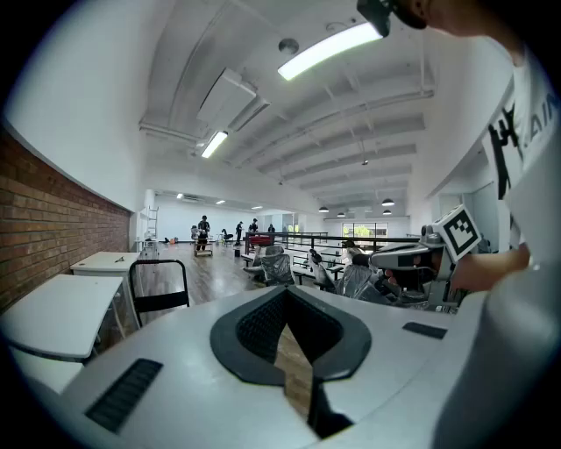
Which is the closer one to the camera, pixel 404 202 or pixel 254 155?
pixel 254 155

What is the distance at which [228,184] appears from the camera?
168.03 inches

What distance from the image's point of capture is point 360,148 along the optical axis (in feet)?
10.54

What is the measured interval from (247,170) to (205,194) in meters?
1.91

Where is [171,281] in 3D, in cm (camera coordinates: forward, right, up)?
(204.4, -221.2, -118.3)

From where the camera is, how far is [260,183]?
527.5 centimetres

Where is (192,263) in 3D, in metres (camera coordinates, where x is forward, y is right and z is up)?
(3.384, -2.665, -1.212)

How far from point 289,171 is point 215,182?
297.1cm

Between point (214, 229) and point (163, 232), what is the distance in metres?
2.46

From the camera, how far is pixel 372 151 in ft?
11.29

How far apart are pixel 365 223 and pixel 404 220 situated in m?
2.08

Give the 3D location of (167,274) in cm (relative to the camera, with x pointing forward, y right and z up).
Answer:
(231.8, -258.8, -118.3)

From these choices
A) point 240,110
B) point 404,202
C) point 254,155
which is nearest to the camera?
point 240,110

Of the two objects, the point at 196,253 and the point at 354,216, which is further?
the point at 354,216

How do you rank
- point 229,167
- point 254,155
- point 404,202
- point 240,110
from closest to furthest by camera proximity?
point 240,110 < point 254,155 < point 229,167 < point 404,202

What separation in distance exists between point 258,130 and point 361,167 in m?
3.99

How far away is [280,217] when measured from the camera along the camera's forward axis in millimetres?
5845

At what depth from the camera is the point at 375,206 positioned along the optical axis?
18.240 feet

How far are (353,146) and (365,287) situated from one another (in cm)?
392.4

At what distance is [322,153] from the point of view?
3597mm

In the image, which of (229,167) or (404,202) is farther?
(404,202)

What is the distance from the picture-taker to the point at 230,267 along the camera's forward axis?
3427 mm

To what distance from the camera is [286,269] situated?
7.207 feet
